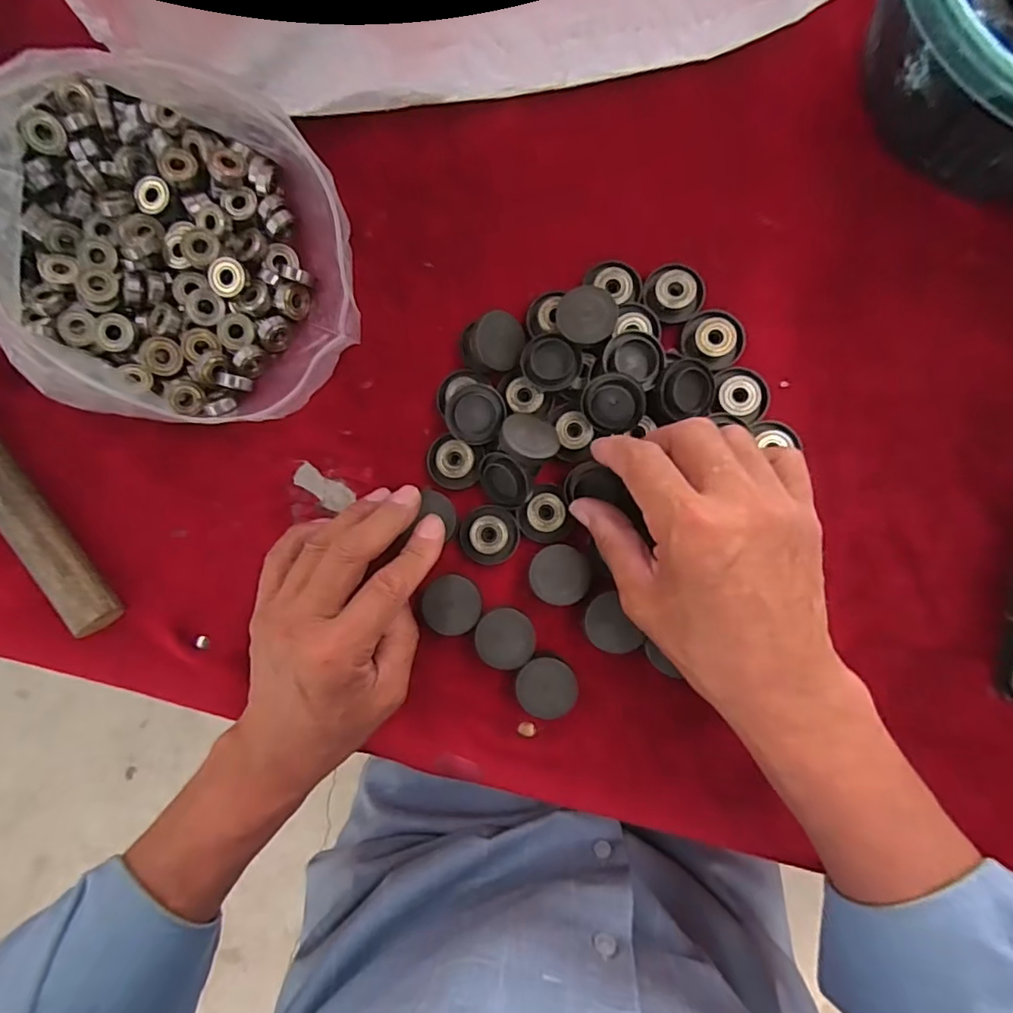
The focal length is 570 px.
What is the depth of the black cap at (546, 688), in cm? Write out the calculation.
Opposite edges: (546, 655), (546, 720)
Real size: about 3.5 cm
Apparent size = 720 - 655 = 65 px
Depth = focal length * real size / apparent size = 570 * 3.5 / 65 = 30.7 cm
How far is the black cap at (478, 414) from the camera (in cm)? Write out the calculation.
Opposite edges: (475, 383), (475, 445)
Real size: about 3.5 cm
Apparent size = 445 - 383 = 62 px
Depth = focal length * real size / apparent size = 570 * 3.5 / 62 = 32.2 cm
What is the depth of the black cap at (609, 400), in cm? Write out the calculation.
Opposite edges: (581, 403), (646, 403)
Real size: about 3.5 cm
Apparent size = 646 - 581 = 65 px
Depth = focal length * real size / apparent size = 570 * 3.5 / 65 = 30.7 cm
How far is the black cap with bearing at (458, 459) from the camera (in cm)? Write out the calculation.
Opposite edges: (451, 435), (451, 490)
Real size: about 3.2 cm
Apparent size = 490 - 435 = 55 px
Depth = focal length * real size / apparent size = 570 * 3.2 / 55 = 33.2 cm
